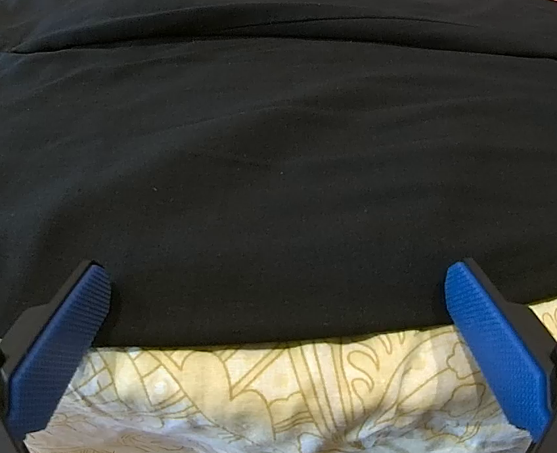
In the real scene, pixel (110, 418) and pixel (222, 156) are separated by 0.10 metres, point to point.
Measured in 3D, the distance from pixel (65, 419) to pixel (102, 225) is 0.07 metres.
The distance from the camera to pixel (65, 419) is 0.11 metres.
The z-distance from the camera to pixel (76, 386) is 0.10 metres.
